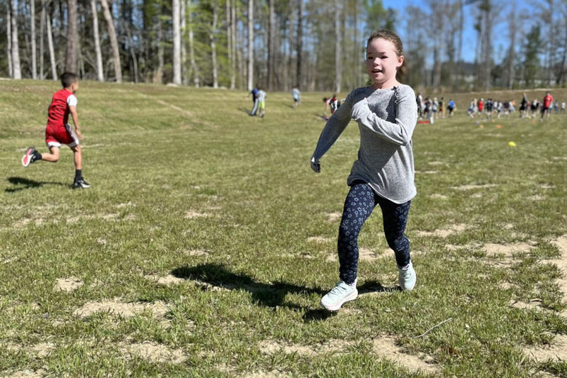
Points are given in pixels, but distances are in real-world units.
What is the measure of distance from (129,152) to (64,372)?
11357 millimetres

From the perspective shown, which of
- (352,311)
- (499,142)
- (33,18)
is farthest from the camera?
(33,18)

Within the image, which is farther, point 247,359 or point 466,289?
point 466,289

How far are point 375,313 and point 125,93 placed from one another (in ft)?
81.9

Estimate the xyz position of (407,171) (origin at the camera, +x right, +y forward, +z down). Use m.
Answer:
(0.96, 3.38, -0.14)

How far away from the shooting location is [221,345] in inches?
119

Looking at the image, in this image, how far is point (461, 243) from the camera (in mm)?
5438

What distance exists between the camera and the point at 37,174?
9.49 meters

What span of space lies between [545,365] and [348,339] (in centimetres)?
126

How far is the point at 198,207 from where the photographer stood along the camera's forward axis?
6996 mm

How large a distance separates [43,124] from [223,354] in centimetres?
1828

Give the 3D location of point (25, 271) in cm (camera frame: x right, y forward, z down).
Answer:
(-244, 416, 79)

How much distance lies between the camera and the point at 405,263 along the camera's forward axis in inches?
149

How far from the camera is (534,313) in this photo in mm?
3480

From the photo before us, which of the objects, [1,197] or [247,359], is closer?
[247,359]

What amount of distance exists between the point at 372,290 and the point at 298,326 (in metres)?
1.02

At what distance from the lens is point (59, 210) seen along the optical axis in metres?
6.50

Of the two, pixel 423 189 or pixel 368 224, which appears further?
pixel 423 189

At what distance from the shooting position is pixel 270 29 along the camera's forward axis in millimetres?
43125

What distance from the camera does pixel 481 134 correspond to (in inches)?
859

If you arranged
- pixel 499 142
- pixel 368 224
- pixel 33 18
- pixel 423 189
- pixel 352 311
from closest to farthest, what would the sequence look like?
pixel 352 311, pixel 368 224, pixel 423 189, pixel 499 142, pixel 33 18

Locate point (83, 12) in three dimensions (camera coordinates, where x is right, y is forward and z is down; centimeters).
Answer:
(-2131, 4684, -1885)

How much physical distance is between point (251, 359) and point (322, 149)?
1.72 m
